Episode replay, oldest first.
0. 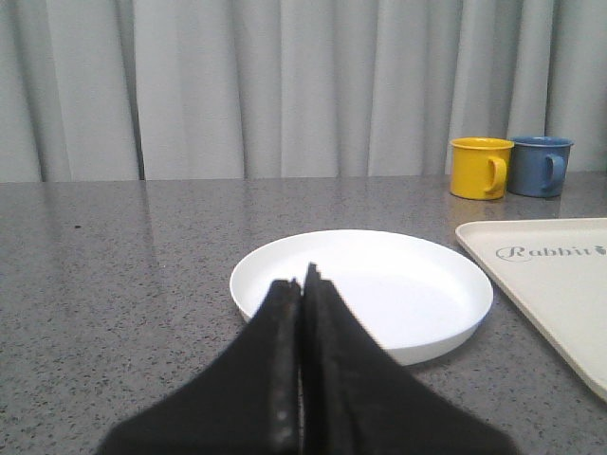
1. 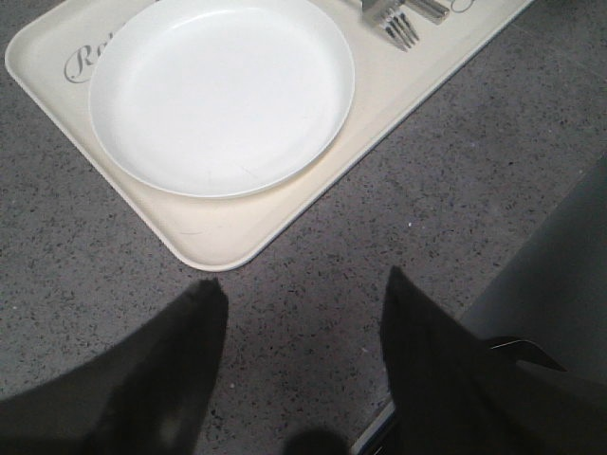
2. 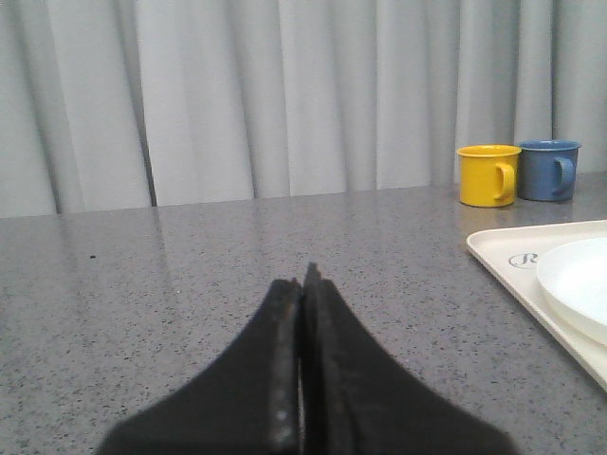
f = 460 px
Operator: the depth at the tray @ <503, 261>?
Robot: 16.4 inches
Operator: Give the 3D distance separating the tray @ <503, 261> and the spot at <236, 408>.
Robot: 15.8 inches
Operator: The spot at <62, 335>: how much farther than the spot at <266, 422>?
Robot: 11.8 inches
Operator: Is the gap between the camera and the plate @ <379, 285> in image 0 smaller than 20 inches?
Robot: yes
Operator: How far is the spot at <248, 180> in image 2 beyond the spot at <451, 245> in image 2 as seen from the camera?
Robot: 9.7 inches
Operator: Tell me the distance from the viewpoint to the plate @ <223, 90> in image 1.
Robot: 13.4 inches
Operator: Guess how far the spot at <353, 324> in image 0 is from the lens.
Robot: 3.7 inches
